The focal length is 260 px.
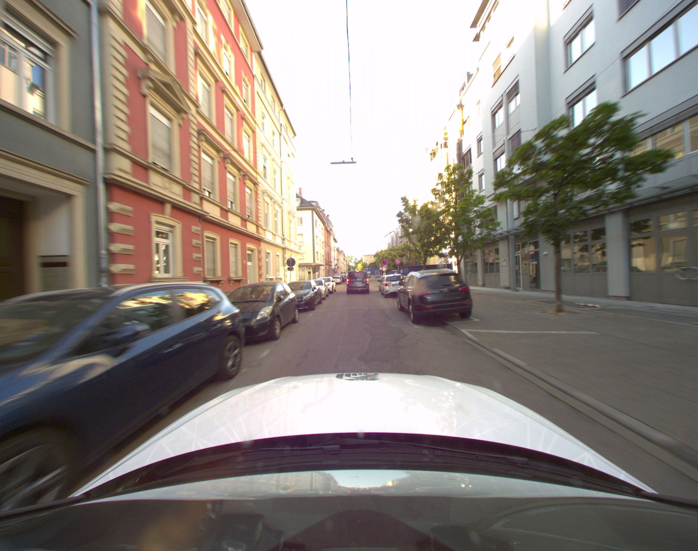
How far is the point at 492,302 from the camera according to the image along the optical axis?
11.2 meters

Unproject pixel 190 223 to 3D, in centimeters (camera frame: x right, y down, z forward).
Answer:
(-634, -194, 1014)

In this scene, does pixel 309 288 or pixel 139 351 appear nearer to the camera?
pixel 139 351

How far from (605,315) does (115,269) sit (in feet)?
43.3

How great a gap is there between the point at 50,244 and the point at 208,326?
5881 millimetres

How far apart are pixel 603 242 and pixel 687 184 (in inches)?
165

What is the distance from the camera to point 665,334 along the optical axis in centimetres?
512

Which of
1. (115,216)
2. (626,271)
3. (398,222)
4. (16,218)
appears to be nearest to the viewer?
(16,218)

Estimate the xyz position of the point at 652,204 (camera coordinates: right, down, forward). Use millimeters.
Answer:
(10308, -2361, 9010)

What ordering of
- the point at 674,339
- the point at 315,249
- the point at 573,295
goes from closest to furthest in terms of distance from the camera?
1. the point at 674,339
2. the point at 573,295
3. the point at 315,249

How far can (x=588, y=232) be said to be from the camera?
43.6 ft

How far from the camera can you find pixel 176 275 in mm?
9321

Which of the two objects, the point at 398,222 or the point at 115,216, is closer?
the point at 115,216

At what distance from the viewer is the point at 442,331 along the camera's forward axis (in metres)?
7.05

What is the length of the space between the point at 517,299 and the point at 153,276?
1413 centimetres

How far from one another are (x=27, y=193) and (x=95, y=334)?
21.4 feet

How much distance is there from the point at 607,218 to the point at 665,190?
10.3 feet

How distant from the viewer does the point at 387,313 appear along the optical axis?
1057 centimetres

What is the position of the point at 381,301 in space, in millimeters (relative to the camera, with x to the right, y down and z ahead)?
(1588, 1558, 14795)

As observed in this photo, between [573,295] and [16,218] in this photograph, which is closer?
[16,218]

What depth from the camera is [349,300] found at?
611 inches

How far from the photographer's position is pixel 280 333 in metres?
6.98

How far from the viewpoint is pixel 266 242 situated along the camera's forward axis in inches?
758
